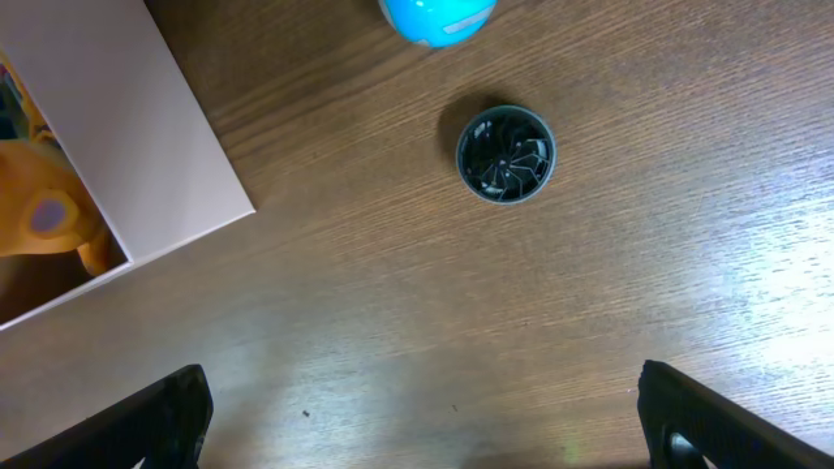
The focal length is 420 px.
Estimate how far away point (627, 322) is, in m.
0.263
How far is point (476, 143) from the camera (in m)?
0.231
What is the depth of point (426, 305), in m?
0.300
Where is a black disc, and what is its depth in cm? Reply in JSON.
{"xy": [507, 155], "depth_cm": 22.6}
